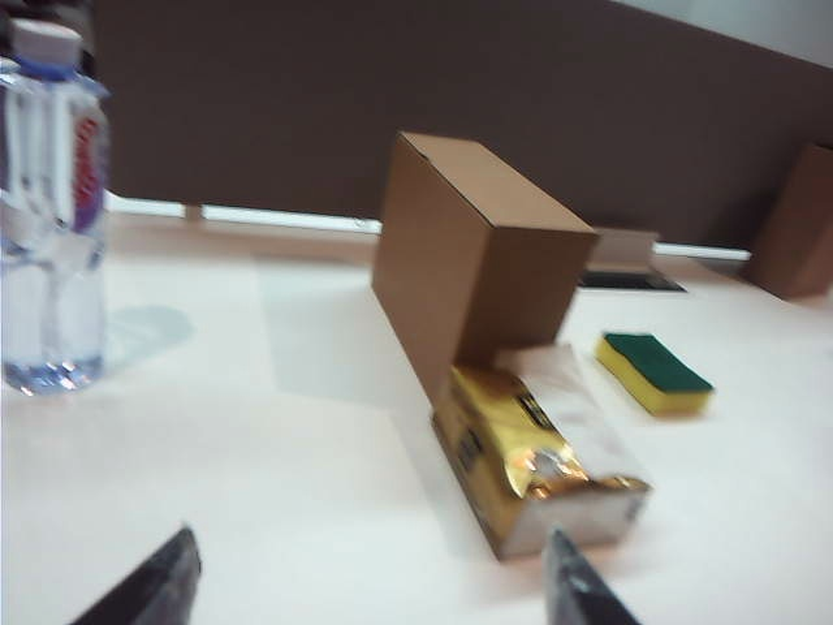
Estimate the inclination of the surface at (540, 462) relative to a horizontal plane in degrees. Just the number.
21
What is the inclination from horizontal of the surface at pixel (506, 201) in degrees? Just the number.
1
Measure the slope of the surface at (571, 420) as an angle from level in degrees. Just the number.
13
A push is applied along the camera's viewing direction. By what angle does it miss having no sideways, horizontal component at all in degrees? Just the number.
62
